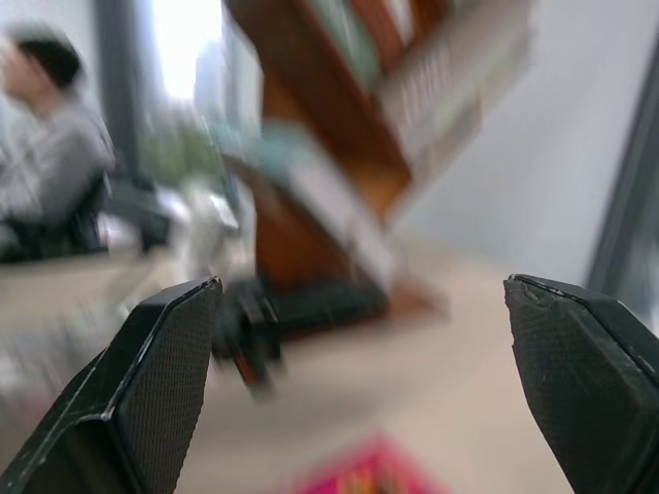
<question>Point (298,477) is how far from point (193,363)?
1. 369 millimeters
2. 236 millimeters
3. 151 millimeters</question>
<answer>2</answer>
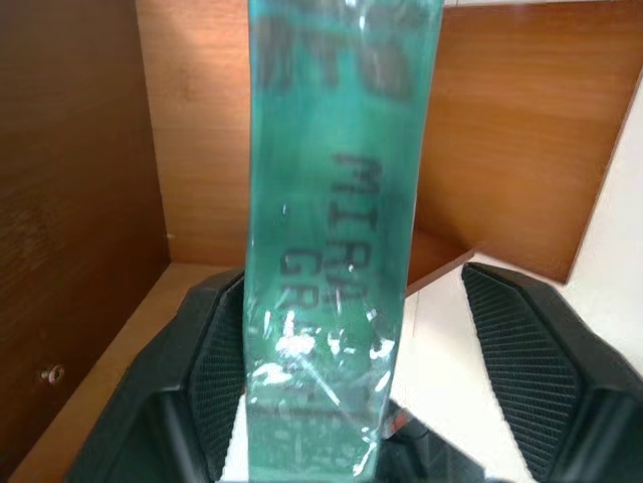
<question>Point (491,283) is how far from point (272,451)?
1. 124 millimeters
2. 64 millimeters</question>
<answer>2</answer>
